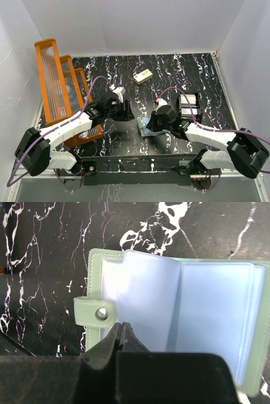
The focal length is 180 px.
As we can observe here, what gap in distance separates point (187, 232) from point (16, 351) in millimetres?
323

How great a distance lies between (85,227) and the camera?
0.21 meters

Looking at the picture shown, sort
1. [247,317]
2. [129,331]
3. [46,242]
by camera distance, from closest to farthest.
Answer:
1. [129,331]
2. [247,317]
3. [46,242]

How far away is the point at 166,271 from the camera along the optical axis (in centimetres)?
15.4

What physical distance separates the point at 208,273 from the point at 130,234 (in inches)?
3.50

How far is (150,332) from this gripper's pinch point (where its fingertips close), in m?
0.03

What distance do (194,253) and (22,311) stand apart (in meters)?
0.26

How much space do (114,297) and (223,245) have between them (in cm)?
10.3

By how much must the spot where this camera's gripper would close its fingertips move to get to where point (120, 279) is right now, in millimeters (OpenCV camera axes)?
(-1, -40, 12)

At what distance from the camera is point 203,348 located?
0.533ft

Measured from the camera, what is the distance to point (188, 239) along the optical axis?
0.543 ft

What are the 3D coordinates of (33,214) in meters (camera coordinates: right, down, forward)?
(-0.139, -0.121, 0.246)

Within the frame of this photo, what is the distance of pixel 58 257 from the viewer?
0.23 metres

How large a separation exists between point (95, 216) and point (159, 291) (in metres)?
0.12

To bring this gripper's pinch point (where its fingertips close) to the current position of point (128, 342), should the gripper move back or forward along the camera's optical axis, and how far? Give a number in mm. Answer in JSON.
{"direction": "back", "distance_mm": 52}

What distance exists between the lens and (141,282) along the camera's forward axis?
0.16 metres

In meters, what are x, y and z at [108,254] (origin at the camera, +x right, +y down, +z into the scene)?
(-0.027, -0.050, 0.185)

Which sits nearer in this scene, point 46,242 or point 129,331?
point 129,331

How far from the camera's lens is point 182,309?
0.16 metres

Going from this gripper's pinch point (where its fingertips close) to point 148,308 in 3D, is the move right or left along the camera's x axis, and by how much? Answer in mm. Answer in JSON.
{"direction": "right", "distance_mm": 22}

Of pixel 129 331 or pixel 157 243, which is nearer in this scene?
pixel 129 331

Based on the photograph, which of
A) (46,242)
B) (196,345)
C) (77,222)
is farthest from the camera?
(46,242)

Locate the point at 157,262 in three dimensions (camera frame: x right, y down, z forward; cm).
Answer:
(1.9, -3.4, 15.4)

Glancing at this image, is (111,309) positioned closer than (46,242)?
Yes

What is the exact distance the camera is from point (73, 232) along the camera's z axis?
220 mm

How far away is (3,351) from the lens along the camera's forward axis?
0.33m

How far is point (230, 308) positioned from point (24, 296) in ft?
0.91
